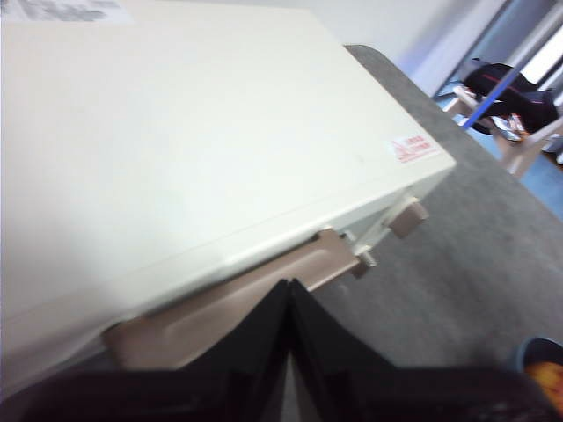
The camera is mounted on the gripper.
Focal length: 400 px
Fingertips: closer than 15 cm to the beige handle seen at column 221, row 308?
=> Yes
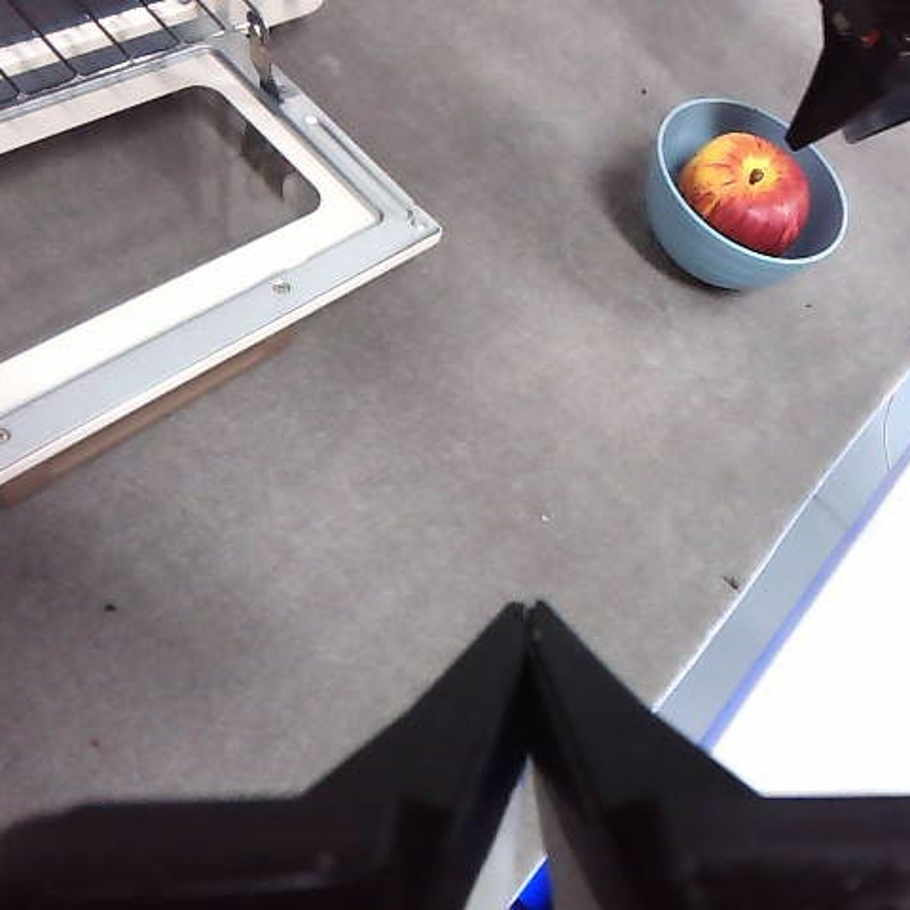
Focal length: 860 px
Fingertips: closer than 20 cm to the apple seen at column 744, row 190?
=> No
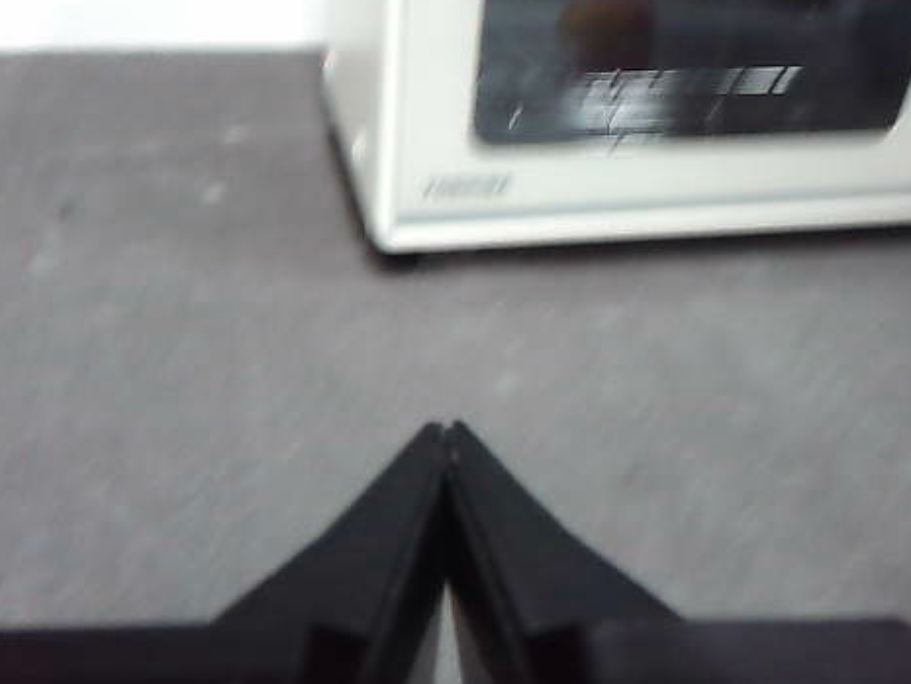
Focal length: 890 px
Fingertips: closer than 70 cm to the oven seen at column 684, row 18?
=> Yes
